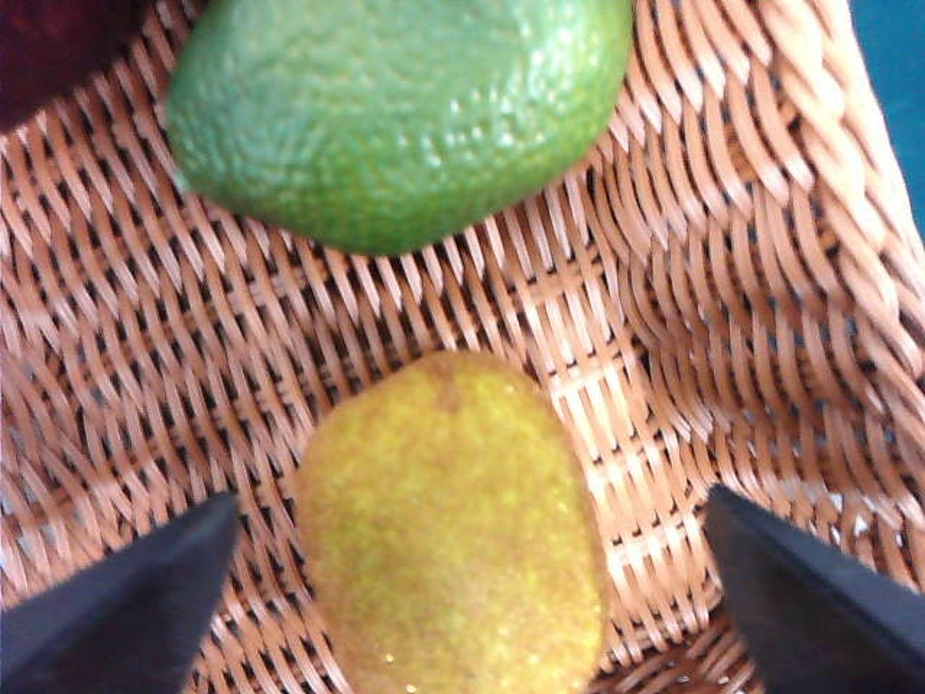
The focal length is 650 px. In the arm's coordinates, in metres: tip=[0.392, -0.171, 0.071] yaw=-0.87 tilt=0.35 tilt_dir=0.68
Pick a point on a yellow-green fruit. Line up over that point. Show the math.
Yellow-green fruit: at (455, 528)
Going straight down, the gripper lands at: (478, 505)
Gap right in the image ≈ -0.003 m
Gap up in the image ≈ -0.001 m
Image right, in the arm's axes = (cos(yaw), sin(yaw)) = (cos(-0.87), sin(-0.87)) = (0.645, -0.764)
Image up, in the arm's axes = (-sin(yaw), cos(yaw)) = (0.764, 0.645)
Move = gap right × image right + gap up × image up = -0.003 × (0.645, -0.764) + (-0.001) × (0.764, 0.645) = (-0.003, 0.002) m
Target = tip + move = (0.392, -0.171) + (-0.003, 0.002) = (0.389, -0.169) m
Distance to move = √((-0.003)² + 0.002²) = 0.004 m
Lined up already (within 0.02 m)? 0.004 < 0.02, so yes
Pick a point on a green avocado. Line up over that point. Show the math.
Green avocado: at (398, 109)
Going straight down, the gripper lands at: (478, 505)
Gap right in the image ≈ -0.013 m
Gap up in the image ≈ 0.067 m
Image right, in the arm's axes = (cos(yaw), sin(yaw)) = (cos(-0.87), sin(-0.87)) = (0.645, -0.764)
Image up, in the arm's axes = (-sin(yaw), cos(yaw)) = (0.764, 0.645)
Move = gap right × image right + gap up × image up = -0.013 × (0.645, -0.764) + 0.067 × (0.764, 0.645) = (0.043, 0.053) m
Target = tip + move = (0.392, -0.171) + (0.043, 0.053) = (0.435, -0.118) m
Distance to move = √(0.043² + 0.053²) = 0.068 m
Lined up already (within 0.02 m)? 0.068 ≥ 0.02, so no
